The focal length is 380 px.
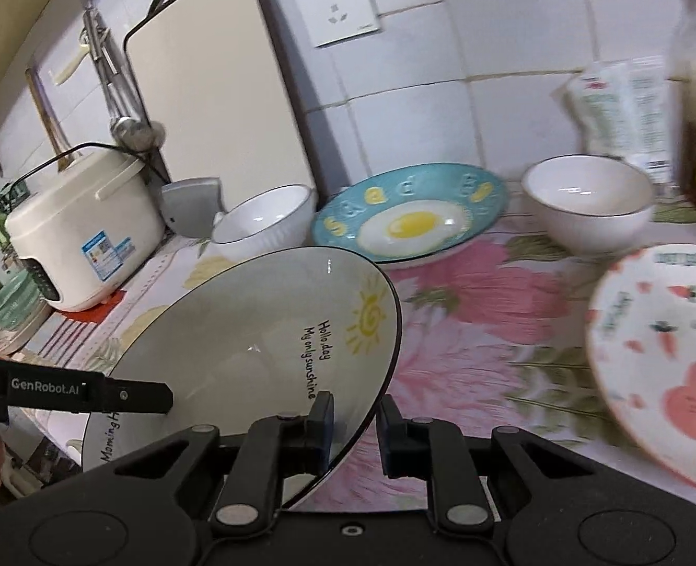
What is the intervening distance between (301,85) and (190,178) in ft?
0.76

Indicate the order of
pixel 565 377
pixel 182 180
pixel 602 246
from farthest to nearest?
pixel 182 180 > pixel 602 246 > pixel 565 377

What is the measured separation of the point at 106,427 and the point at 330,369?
0.12 m

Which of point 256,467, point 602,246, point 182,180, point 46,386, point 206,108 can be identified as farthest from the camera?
point 182,180

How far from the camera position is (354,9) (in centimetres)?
35.8

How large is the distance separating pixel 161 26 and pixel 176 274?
369mm

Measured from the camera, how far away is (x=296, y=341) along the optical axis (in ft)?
0.66

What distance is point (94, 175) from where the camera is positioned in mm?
482

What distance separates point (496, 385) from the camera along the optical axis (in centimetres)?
22.3

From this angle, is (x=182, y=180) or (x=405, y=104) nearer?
(x=405, y=104)

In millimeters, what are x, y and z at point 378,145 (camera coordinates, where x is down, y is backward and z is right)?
(-175, -474, 38)

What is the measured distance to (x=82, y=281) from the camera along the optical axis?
490 mm

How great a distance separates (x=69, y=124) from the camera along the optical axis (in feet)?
2.10

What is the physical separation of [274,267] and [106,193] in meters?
0.44

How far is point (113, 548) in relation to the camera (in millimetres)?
40

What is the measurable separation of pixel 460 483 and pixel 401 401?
7.03 inches

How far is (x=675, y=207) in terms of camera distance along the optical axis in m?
0.29

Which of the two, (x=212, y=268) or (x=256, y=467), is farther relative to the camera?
(x=212, y=268)

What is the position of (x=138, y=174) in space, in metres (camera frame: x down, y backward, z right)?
(-0.188, -0.570, -0.350)

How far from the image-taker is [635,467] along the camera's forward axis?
0.15 metres

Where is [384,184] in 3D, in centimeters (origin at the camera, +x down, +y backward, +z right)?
(-11.8, -45.6, 4.3)

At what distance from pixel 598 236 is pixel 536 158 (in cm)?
19.6

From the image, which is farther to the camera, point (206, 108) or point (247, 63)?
point (206, 108)
